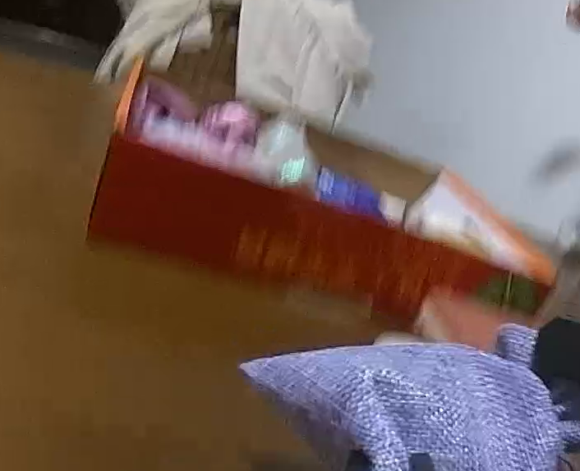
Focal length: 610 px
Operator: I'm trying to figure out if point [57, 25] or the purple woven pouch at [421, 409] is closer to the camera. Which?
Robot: The purple woven pouch at [421, 409]
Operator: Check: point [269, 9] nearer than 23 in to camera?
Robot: No
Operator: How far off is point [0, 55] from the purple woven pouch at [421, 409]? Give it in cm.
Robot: 65.2 cm
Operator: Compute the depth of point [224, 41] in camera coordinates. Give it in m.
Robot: 1.213 m
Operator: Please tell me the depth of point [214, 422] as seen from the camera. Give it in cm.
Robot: 24.9 cm
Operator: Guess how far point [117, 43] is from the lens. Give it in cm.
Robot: 114.1 cm
